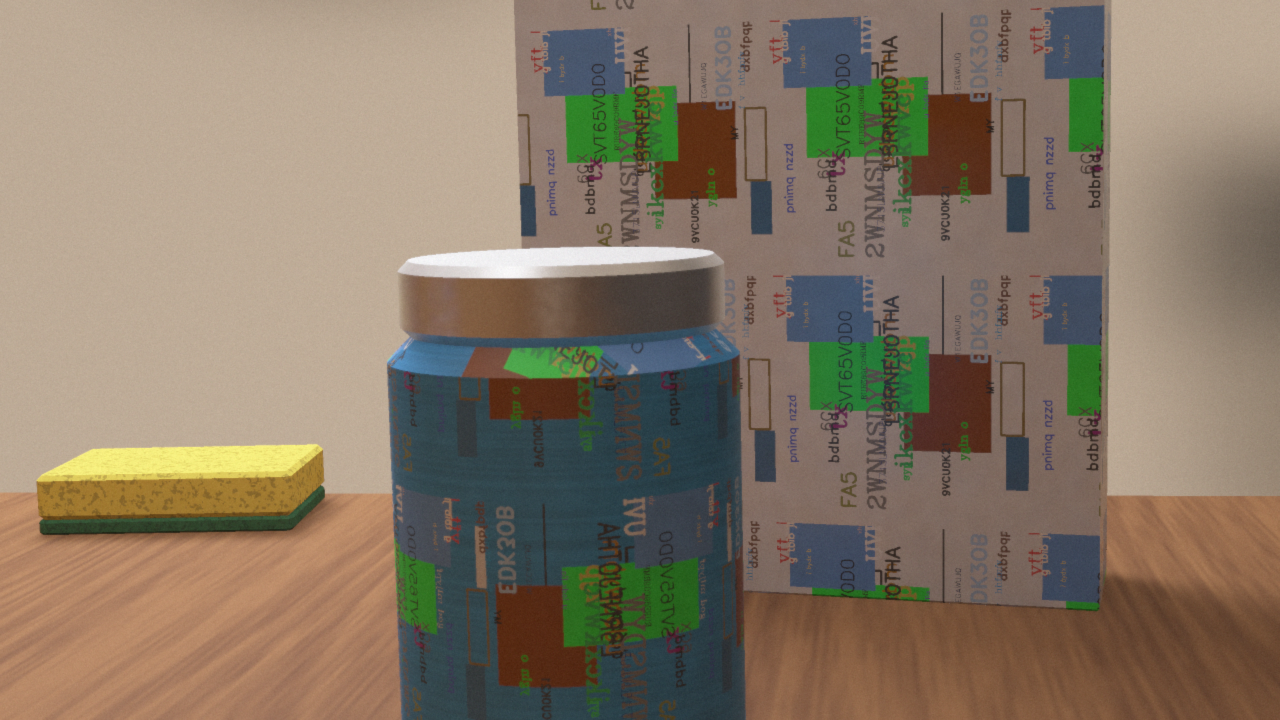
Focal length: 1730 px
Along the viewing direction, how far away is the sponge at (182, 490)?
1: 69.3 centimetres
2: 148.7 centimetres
1: 69.3 centimetres
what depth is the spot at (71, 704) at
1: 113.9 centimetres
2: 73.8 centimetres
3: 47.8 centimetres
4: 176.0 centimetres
3: 47.8 centimetres
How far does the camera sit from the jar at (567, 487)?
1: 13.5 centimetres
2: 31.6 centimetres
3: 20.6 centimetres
2: 31.6 centimetres
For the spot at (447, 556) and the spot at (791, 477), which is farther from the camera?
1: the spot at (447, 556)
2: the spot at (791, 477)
2: the spot at (791, 477)
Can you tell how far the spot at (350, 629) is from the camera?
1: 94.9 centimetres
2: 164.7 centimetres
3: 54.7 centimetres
3: 54.7 centimetres
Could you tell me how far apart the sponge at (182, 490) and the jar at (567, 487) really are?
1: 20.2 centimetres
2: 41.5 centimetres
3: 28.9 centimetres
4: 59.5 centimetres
2: 41.5 centimetres
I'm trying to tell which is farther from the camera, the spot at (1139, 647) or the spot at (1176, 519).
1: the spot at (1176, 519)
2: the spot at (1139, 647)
1: the spot at (1176, 519)
